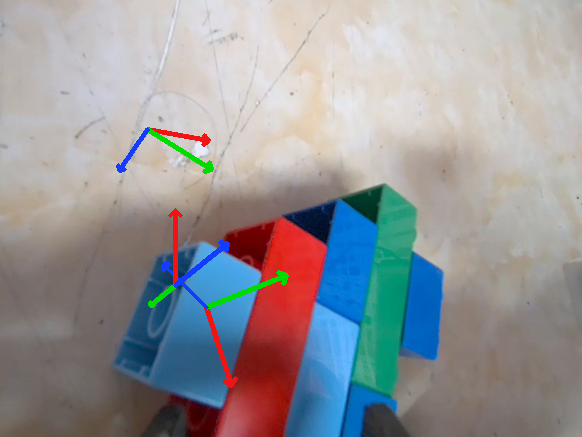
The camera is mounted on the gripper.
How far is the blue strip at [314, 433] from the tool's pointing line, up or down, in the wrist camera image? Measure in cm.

0.9 cm down

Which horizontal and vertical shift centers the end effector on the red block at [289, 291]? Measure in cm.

0.4 cm right and 1.9 cm up

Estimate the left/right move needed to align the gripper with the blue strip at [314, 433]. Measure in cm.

1.1 cm right

